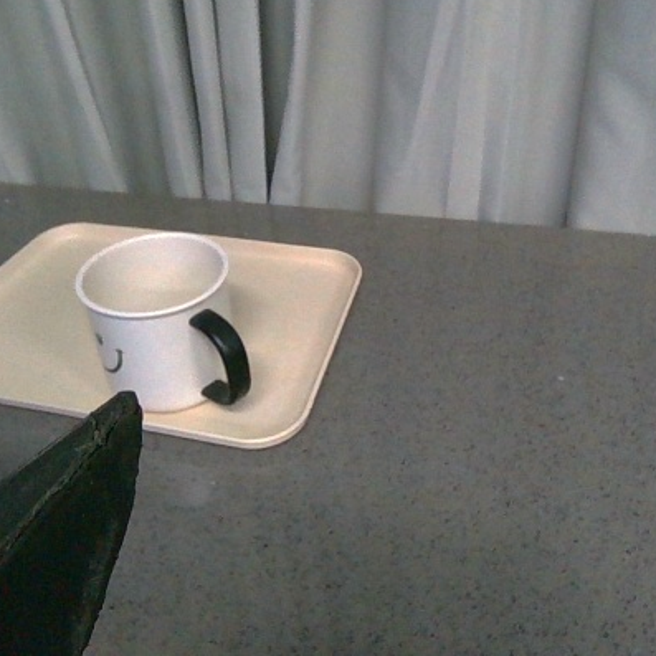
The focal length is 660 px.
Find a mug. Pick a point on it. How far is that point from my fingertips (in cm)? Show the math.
Where the fingertips would meet: at (412, 415), depth ~ 10.0 cm
Mug: at (152, 291), depth ~ 46.1 cm
Ahead = object depth - fingertip depth = 46.1 - 10.0 = 36.1 cm
Right of the fingertips ~ -15.4 cm
Down from the fingertips ~ -0.5 cm
Total distance = sqrt(ahead**2 + right**2 + down**2) = sqrt(36.1**2 + (-15.4)**2 + (-0.5)**2) = 39.3 cm
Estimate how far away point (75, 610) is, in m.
0.081
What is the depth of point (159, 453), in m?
0.400
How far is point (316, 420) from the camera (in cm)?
42.2
